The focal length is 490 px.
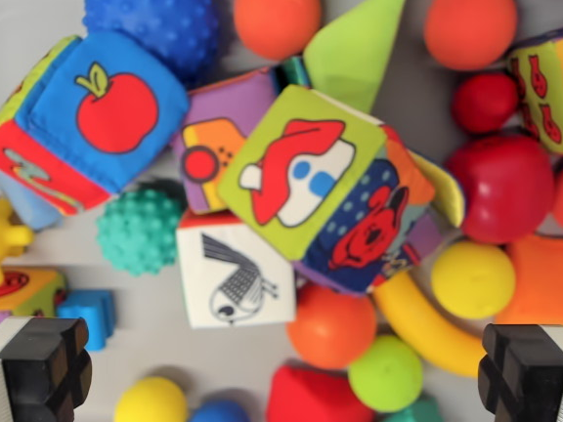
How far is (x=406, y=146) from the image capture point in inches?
15.49

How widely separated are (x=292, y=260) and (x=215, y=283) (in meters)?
0.127

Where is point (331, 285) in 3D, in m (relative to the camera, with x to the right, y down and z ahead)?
(0.027, 0.040, 0.267)

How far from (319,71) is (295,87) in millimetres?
42

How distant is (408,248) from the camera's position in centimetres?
33.4

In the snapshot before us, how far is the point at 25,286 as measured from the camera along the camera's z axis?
0.400m

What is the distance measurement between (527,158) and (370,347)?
18.9 cm

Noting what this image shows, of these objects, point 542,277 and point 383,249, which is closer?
point 383,249

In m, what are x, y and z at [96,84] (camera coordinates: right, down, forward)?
(-0.108, -0.074, 0.291)

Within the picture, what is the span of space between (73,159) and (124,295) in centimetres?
18.0

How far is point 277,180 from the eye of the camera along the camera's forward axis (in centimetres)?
25.2

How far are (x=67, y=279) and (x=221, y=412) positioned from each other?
17.7cm

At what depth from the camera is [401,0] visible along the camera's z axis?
294 millimetres

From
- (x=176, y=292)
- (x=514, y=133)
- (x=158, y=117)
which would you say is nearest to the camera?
(x=158, y=117)

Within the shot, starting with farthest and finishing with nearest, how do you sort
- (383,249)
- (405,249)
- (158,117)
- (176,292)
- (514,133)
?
(176,292)
(514,133)
(405,249)
(158,117)
(383,249)

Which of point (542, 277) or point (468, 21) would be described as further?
point (542, 277)

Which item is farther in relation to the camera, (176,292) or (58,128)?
(176,292)

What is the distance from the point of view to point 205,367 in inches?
17.97

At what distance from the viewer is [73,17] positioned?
374 mm

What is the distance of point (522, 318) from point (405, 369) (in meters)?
0.104

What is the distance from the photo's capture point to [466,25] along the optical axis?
321 mm

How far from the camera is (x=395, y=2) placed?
0.292 meters

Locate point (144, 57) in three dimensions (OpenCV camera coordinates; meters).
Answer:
(-0.082, -0.092, 0.298)
